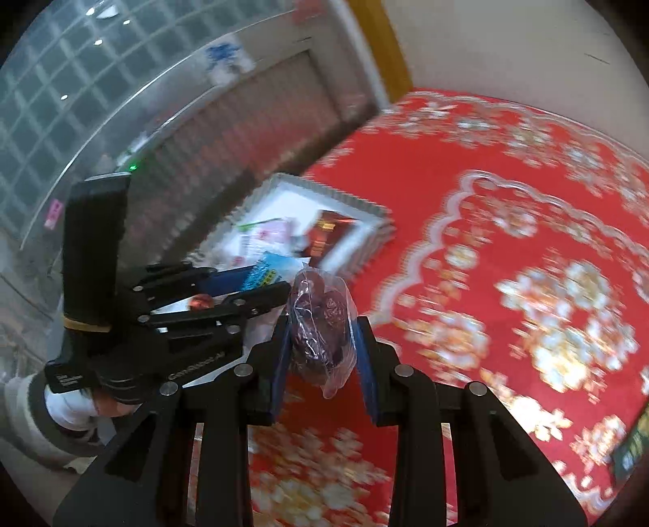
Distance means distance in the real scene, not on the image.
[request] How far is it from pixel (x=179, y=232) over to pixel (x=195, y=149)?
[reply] 14.2 centimeters
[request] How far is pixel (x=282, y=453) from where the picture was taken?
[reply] 17.7 centimeters
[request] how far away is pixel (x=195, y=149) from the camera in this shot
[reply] 33.1 centimeters
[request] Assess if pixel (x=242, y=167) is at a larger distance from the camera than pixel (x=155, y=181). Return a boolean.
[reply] True
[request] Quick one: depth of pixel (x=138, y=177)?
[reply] 28.7 centimeters
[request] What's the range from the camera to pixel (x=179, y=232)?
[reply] 37.6 centimeters
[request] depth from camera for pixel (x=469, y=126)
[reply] 32.1 centimeters
